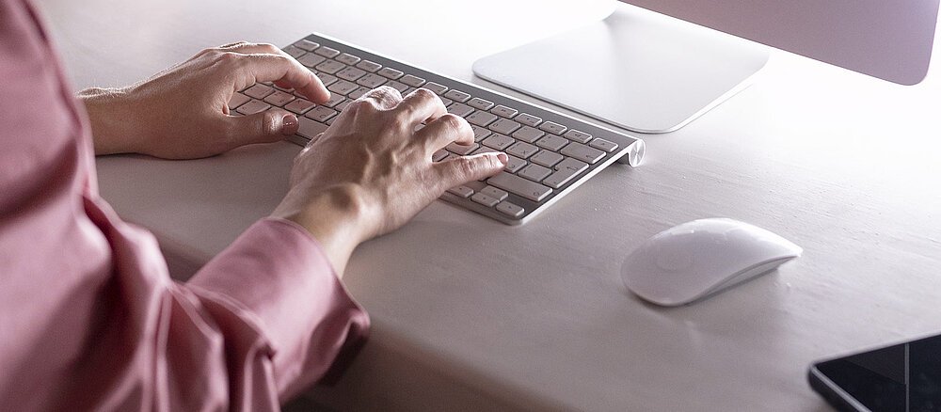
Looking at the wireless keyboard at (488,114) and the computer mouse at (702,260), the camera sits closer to the computer mouse.
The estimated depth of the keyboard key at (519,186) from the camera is 912 millimeters.
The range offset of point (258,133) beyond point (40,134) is 265 millimeters.
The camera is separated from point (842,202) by 922 millimeters.
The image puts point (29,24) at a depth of 694 millimeters.
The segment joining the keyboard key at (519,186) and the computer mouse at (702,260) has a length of 140 millimeters.
